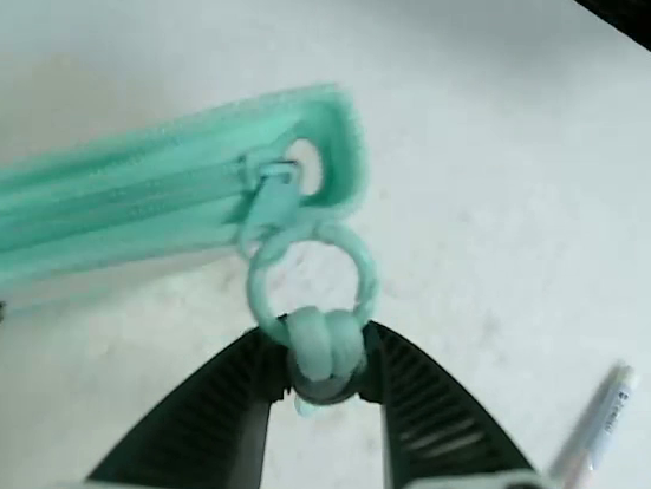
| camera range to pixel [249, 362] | 0.119 metres |
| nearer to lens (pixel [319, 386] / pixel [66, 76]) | pixel [319, 386] |
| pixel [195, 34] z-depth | 0.320 metres |
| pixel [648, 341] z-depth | 0.331 metres |
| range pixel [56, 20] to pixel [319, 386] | 0.289 metres |
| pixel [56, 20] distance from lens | 0.310 metres |
